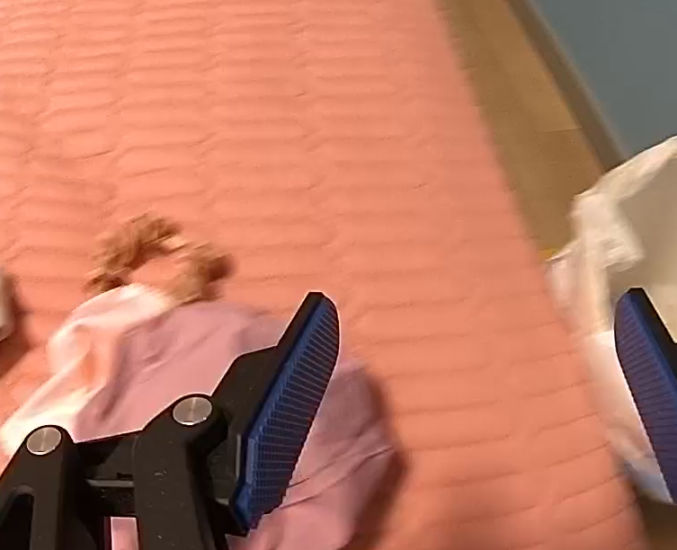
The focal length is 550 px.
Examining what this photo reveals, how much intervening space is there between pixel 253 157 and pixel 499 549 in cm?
25.0

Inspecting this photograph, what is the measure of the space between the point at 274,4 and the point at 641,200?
0.311m

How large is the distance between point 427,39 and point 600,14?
695 mm

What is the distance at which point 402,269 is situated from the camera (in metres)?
0.294

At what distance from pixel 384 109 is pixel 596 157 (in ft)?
2.545

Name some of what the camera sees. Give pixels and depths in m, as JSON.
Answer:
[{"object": "bed", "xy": [124, 36], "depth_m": 0.371}, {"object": "curly brown tuft", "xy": [150, 252], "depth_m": 0.293}]

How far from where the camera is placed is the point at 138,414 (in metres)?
0.224

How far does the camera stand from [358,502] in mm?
209

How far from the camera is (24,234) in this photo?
29.5 cm

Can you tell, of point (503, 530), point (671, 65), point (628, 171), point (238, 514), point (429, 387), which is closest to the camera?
point (238, 514)

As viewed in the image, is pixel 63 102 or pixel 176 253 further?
pixel 63 102

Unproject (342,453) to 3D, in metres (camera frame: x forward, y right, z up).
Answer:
(0.215, -0.001, -0.072)

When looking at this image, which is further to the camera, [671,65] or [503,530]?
[671,65]

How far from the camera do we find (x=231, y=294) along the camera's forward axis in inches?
11.17

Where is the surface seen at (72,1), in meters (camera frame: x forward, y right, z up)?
(0.390, -0.241, 0.209)

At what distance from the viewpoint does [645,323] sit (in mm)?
97

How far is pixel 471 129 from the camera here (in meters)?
0.348

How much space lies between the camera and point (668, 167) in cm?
32.3
